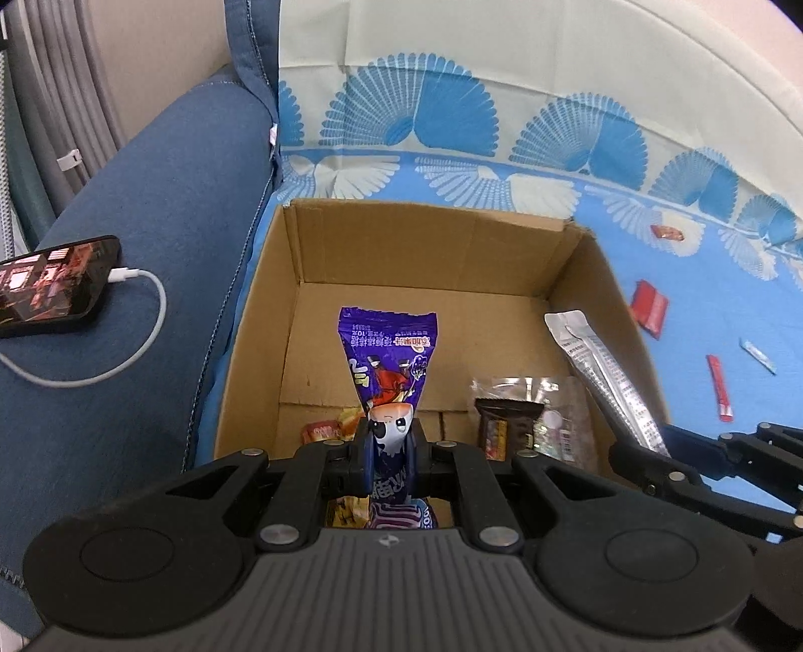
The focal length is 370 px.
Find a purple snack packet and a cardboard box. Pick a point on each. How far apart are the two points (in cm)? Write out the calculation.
Purple snack packet: pixel (389, 347), depth ≈ 13.9 cm
Cardboard box: pixel (492, 272), depth ≈ 35.6 cm
Difference in the image plane ≈ 12.0 cm
Depth difference = 35.6 - 13.9 = 21.7 cm
Straight-line distance = sqrt(difference in the image plane^2 + depth difference^2) = sqrt(12.0^2 + 21.7^2) = 24.8 cm
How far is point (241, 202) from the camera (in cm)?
37.5
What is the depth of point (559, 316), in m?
0.195
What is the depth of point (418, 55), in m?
0.419
